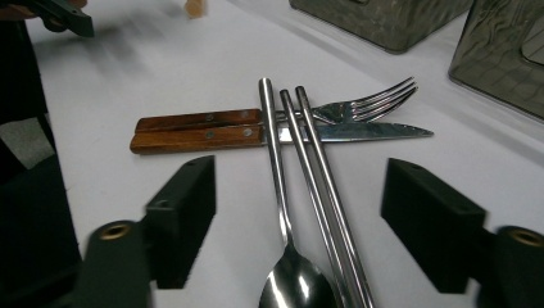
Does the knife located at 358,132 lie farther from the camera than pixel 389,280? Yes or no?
Yes.

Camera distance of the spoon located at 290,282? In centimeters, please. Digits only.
12.6

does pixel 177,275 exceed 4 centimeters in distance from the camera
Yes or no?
Yes.

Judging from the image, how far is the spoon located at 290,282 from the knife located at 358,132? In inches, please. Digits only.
4.0

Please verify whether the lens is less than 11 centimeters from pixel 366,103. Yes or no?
No.

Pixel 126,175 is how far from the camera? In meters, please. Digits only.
0.198

